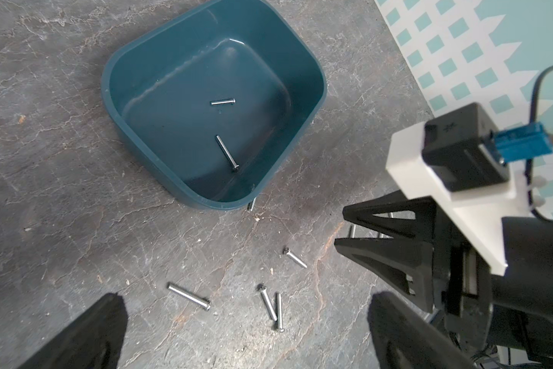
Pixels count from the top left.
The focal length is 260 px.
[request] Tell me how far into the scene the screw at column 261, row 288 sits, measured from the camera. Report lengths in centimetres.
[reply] 26.7
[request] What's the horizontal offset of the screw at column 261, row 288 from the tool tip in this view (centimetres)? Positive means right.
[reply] 2.0
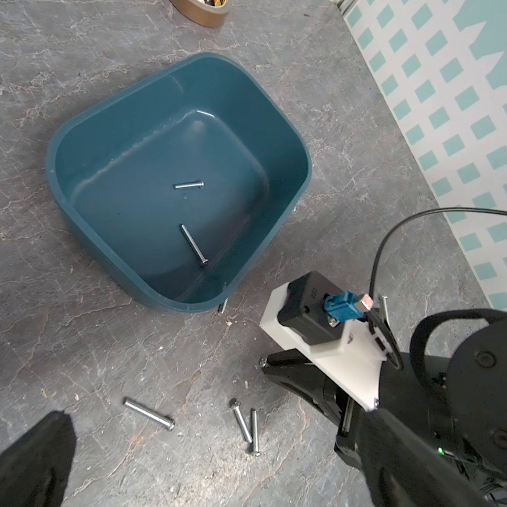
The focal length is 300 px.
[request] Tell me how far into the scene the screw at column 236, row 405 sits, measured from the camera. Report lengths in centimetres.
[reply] 26.2
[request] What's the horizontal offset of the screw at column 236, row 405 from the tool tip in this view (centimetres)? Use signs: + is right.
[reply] 2.2
